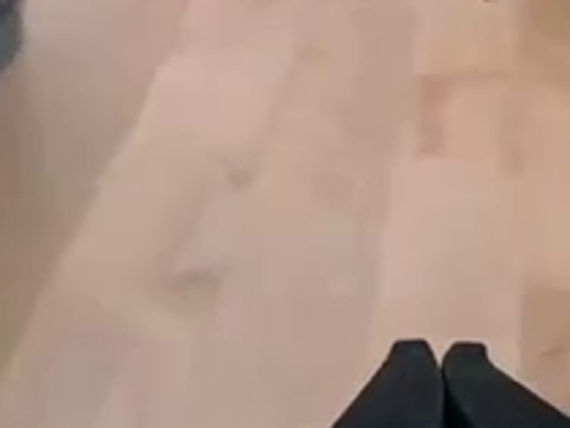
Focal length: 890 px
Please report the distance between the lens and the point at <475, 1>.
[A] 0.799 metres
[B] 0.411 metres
[B]
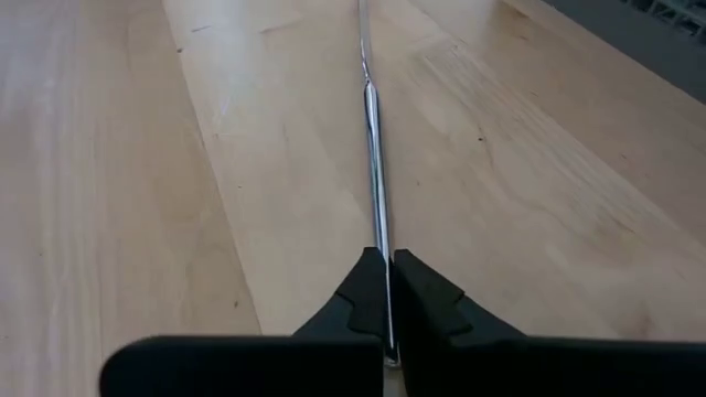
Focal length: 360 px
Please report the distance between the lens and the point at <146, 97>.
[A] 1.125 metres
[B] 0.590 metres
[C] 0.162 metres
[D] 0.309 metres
[C]
